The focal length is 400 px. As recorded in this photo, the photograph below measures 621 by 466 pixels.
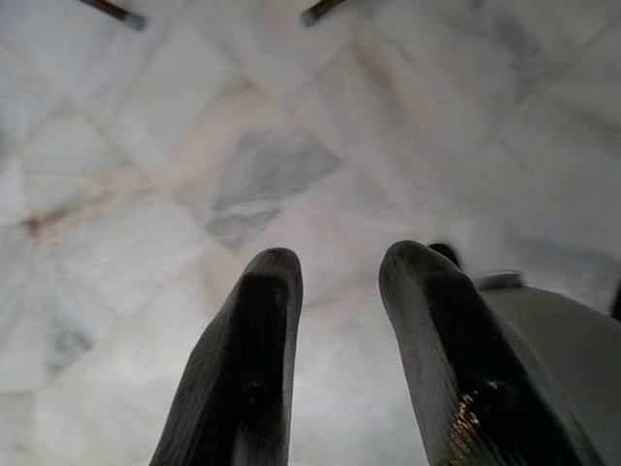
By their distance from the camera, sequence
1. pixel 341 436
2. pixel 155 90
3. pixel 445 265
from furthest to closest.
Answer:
1. pixel 155 90
2. pixel 341 436
3. pixel 445 265

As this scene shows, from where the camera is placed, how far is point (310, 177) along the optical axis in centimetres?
65.2

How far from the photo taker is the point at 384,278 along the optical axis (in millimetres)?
98

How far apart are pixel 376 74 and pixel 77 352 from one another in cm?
72.6

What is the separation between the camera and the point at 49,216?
2.545ft

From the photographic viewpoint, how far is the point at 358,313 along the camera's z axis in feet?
2.057

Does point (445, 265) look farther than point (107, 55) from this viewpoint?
No

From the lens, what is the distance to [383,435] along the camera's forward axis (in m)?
0.612

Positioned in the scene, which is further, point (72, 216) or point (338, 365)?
point (72, 216)

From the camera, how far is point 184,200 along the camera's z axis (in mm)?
695

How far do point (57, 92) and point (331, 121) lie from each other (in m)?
0.582

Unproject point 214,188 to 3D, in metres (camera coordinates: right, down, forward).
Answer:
(-0.170, -0.078, 0.682)

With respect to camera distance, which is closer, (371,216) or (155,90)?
(371,216)

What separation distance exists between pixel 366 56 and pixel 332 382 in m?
0.535

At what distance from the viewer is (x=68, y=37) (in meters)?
0.808

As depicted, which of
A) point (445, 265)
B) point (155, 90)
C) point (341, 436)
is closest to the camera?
point (445, 265)

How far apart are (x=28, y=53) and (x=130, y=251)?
0.491m

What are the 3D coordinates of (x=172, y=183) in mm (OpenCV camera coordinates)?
(-254, -89, 708)

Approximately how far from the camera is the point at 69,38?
0.807 metres

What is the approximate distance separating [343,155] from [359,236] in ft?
0.439

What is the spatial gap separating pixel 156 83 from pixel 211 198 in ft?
0.910

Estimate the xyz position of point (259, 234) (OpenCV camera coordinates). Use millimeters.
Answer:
(-90, 1, 661)

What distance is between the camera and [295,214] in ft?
2.141
